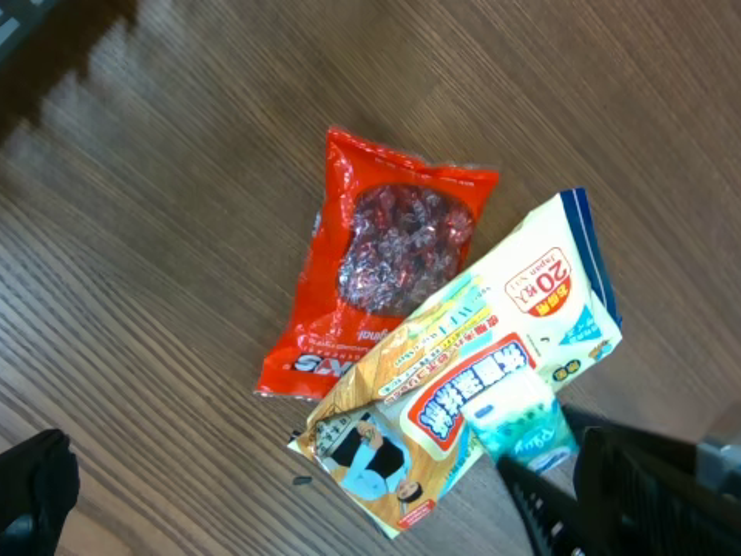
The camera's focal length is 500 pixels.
### From the jaws, how far left or right is the red candy bag at x=403, y=207?
42 mm right

### How far does the arm still need to advance before the fingertips are even with the red candy bag at x=403, y=207?
about 195 mm

